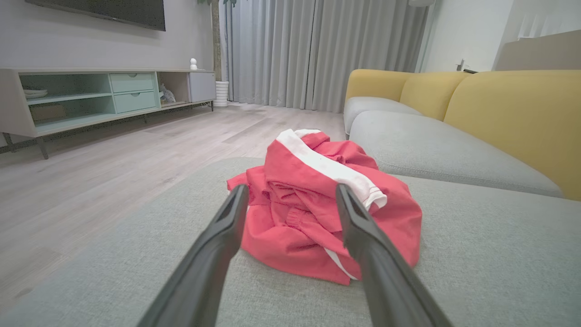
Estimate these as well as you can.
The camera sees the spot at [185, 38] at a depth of 2.61 meters.
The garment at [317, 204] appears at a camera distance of 0.23 meters.
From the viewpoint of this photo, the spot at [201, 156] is 1.44 meters away.
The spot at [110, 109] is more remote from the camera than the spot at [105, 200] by 0.67 meters.
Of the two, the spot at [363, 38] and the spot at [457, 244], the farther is the spot at [363, 38].
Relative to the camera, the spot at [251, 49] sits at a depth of 3.46 meters.
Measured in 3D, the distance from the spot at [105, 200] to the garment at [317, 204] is 1.08 meters.
